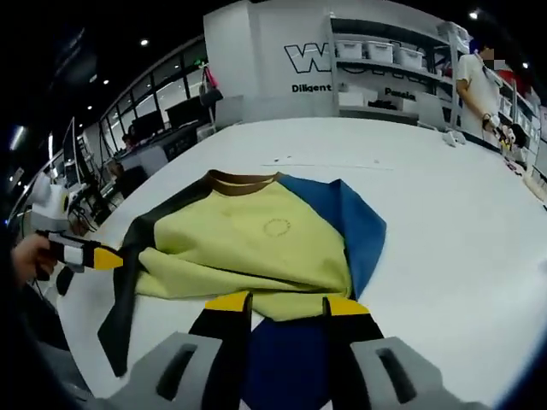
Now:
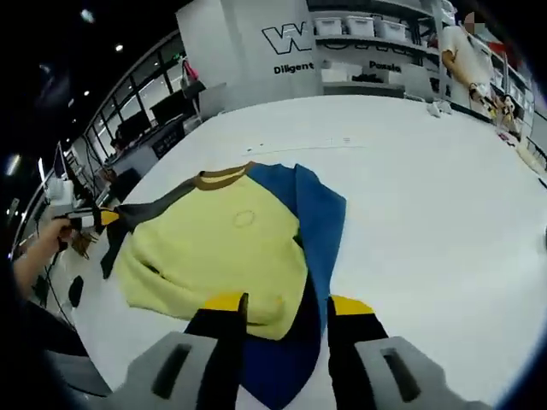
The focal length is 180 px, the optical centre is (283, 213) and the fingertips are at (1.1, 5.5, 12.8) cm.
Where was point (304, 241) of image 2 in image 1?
[351, 256]
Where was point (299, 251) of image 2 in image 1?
[344, 265]
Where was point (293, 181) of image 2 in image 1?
[334, 195]
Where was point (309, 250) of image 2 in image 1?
[354, 264]
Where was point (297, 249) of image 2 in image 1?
[342, 263]
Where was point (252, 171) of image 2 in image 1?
[282, 180]
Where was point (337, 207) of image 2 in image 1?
[379, 225]
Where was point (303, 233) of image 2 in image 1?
[350, 248]
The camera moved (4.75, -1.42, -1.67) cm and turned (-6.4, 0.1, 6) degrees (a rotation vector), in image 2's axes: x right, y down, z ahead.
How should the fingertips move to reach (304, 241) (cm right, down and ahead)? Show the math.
In image 1: (351, 256)
Lens distortion: too large to triangulate
Depth by eye ≈ 17.0 cm
Right of the camera = (x - centre x) · depth / focal length = (304 - 283) · 17.0 / 180 = 2.0 cm
Down from the camera = (y - centre y) · depth / focal length = (241 - 213) · 17.0 / 180 = 2.6 cm
Offset = (right, down, depth) - fingertips = (2.0, 2.6, 17.0) - (1.1, 5.5, 12.8) = (0.9, -2.9, 4.2) cm
Between the fingers? no
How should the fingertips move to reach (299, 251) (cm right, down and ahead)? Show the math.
In image 1: (344, 265)
Lens distortion: too large to triangulate
Depth by eye ≈ 18.2 cm
Right of the camera = (x - centre x) · depth / focal length = (299 - 283) · 18.2 / 180 = 1.6 cm
Down from the camera = (y - centre y) · depth / focal length = (251 - 213) · 18.2 / 180 = 3.8 cm
Offset = (right, down, depth) - fingertips = (1.6, 3.8, 18.2) - (1.1, 5.5, 12.8) = (0.5, -1.7, 5.4) cm
Between the fingers? no
